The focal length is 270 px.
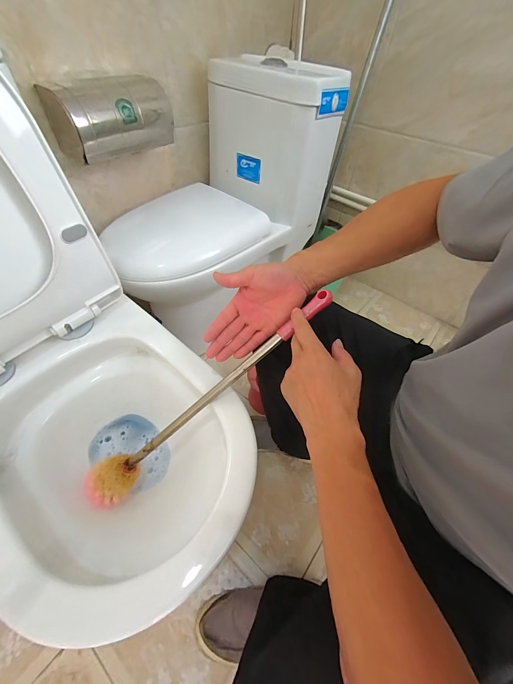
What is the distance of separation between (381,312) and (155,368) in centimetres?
96.4

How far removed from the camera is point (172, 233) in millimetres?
730

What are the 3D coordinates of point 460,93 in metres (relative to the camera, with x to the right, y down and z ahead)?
(0.586, -0.713, 0.777)

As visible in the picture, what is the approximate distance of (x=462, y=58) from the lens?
73.3cm

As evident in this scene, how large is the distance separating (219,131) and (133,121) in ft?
0.924

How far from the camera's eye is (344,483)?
0.815 ft

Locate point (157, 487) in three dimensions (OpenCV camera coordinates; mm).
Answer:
(-185, 271, 505)

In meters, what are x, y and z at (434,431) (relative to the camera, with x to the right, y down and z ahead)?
(0.197, 0.099, 0.300)

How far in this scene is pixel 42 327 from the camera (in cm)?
45.5

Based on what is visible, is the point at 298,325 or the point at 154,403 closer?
the point at 298,325

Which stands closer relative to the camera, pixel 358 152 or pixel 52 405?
pixel 52 405

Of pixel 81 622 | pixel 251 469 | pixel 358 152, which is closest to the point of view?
pixel 81 622

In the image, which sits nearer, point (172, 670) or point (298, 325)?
point (298, 325)

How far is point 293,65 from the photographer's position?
0.682 metres

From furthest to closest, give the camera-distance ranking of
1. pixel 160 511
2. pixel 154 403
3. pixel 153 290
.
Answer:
pixel 153 290 → pixel 154 403 → pixel 160 511

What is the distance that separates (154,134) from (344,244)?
61.3 cm

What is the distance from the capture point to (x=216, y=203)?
789mm

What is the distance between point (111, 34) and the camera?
23.11 inches

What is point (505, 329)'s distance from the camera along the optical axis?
0.741ft

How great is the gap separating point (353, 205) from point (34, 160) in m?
1.055

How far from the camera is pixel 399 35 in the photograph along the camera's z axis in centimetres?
76.8

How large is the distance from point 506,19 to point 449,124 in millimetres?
207

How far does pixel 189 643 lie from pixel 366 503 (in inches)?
23.01
